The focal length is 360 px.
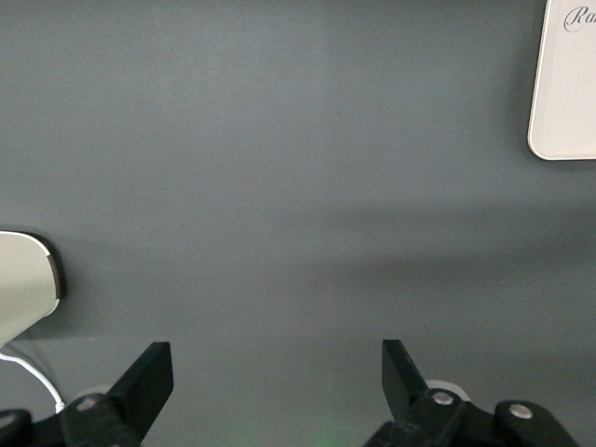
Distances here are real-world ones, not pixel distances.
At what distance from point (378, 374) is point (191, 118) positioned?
48.2 cm

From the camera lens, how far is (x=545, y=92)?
464mm

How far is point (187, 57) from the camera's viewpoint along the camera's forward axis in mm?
461

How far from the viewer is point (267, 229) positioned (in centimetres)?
52.1

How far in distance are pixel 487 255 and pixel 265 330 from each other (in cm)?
35.2

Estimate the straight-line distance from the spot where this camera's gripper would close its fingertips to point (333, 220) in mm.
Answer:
364

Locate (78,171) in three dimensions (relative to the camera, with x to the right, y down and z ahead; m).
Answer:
(-0.312, -0.078, 0.502)

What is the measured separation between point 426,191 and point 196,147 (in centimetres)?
32.2

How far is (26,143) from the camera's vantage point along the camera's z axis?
49.2cm

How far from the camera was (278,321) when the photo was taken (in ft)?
1.839

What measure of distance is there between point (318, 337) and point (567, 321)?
385 mm

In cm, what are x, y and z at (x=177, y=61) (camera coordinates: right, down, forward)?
(-15.9, -21.4, 46.2)

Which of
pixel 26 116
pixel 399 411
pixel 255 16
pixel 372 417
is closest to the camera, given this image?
pixel 399 411

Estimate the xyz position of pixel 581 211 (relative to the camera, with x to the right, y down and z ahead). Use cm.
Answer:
(39.8, -2.2, 50.8)

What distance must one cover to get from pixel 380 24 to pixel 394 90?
81 mm

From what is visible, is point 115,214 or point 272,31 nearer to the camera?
point 272,31

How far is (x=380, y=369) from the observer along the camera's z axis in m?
0.581

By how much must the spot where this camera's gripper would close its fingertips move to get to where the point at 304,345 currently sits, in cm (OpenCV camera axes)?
(1.7, 12.5, 40.7)

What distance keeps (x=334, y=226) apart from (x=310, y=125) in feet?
0.475

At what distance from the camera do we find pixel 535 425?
0.301 ft

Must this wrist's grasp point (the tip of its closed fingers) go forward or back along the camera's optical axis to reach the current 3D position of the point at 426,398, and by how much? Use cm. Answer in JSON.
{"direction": "back", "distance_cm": 5.7}

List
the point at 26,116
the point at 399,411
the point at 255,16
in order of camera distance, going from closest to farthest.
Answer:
the point at 399,411 < the point at 255,16 < the point at 26,116

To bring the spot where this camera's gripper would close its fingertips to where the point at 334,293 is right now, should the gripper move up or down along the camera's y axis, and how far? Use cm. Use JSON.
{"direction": "down", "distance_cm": 3.8}

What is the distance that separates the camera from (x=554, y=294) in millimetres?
541

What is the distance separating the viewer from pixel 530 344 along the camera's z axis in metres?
0.564

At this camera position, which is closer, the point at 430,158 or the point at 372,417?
the point at 430,158

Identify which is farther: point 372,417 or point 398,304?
point 372,417
